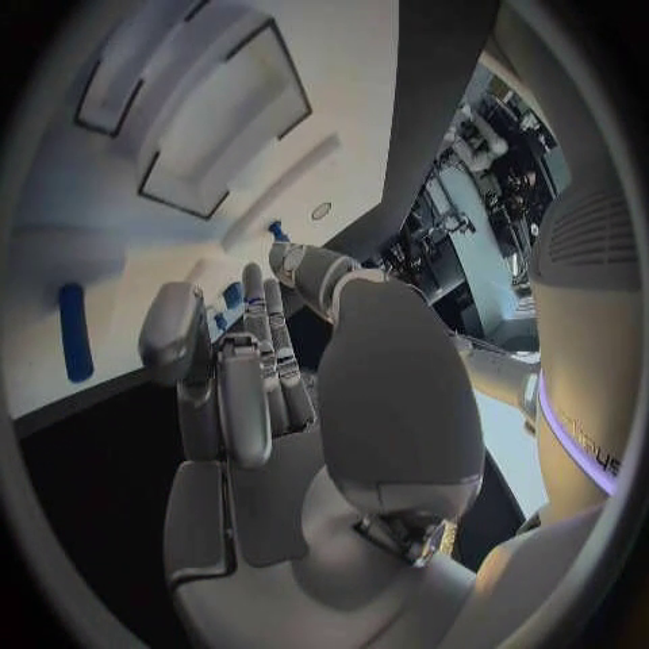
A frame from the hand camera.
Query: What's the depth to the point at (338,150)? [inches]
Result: Roughly 4.4in
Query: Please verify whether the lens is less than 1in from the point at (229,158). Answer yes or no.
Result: No
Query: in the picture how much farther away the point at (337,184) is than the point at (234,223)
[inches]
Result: Roughly 1.2in
